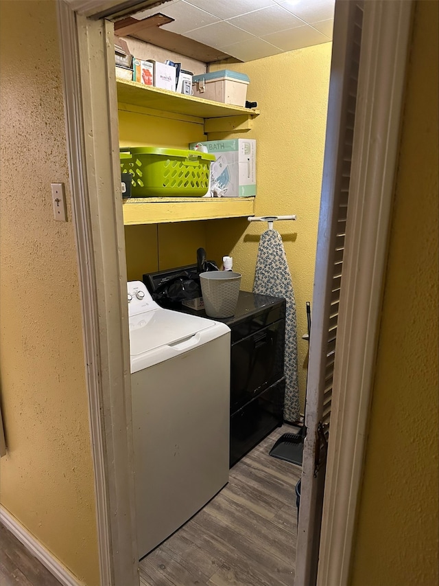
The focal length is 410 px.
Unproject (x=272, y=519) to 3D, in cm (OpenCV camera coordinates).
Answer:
(25, 107, 194)

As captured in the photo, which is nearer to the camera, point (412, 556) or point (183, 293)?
point (412, 556)

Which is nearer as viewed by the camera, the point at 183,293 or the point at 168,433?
the point at 168,433

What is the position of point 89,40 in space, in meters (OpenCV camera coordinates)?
(-0.33, -0.64, 1.04)

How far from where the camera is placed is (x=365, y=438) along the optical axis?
74 cm

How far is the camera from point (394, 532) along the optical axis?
74cm

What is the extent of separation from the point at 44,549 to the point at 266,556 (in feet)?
3.06

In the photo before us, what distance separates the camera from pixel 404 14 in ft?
1.93

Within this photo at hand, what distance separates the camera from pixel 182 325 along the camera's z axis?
6.26 feet

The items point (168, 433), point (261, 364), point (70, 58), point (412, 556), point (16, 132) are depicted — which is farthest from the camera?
point (261, 364)

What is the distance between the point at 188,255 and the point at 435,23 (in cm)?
220

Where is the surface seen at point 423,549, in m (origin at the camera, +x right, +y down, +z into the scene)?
(0.35, 0.44, 0.71)

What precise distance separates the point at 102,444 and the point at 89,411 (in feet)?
0.37

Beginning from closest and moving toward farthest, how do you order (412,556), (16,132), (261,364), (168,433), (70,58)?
1. (412,556)
2. (70,58)
3. (16,132)
4. (168,433)
5. (261,364)

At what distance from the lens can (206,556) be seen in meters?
1.75

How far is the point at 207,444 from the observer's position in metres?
1.95

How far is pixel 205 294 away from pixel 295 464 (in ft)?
3.60

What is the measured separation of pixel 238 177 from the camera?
2389mm

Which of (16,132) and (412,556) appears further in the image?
(16,132)

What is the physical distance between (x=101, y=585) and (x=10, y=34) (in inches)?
71.9

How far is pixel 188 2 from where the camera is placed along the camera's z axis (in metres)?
1.63

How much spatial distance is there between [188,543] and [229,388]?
70 centimetres

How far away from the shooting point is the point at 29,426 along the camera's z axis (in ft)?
5.27
